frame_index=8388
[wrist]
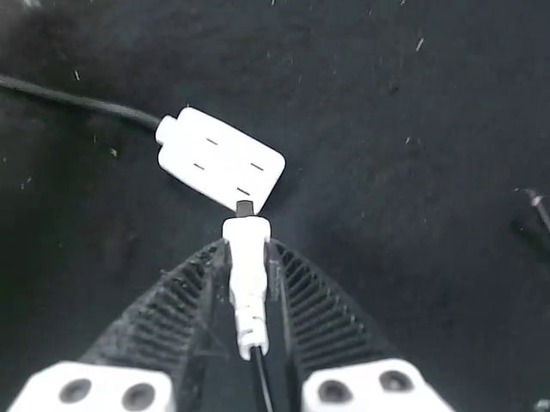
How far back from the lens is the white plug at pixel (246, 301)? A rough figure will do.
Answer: Roughly 114 millimetres
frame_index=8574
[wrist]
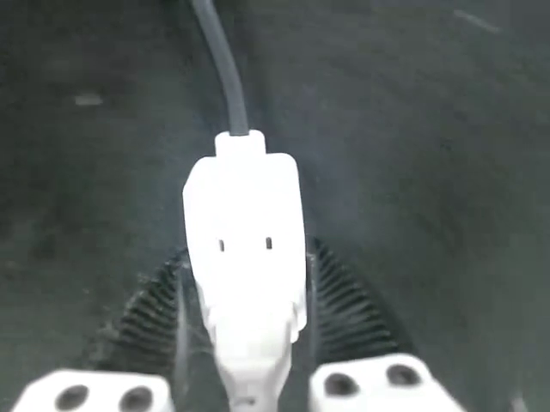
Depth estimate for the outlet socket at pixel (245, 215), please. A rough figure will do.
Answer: Roughly 100 millimetres
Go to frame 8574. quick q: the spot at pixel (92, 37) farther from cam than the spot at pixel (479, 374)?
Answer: No
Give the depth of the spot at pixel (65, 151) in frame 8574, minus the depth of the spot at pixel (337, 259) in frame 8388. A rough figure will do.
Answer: -73 millimetres
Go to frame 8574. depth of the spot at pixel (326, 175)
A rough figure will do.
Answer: Roughly 121 millimetres
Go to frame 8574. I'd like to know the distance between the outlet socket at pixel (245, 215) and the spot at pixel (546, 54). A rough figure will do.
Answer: Roughly 94 millimetres
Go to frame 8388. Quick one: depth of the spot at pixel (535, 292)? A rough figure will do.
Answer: Roughly 193 millimetres
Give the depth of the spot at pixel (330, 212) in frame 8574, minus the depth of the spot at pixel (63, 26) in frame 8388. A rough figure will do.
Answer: -51 millimetres
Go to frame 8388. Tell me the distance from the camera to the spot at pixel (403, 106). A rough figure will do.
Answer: Roughly 185 millimetres
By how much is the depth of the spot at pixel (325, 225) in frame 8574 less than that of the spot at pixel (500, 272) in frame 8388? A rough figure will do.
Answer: 64 millimetres
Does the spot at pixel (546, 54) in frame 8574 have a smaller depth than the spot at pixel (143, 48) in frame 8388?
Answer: Yes
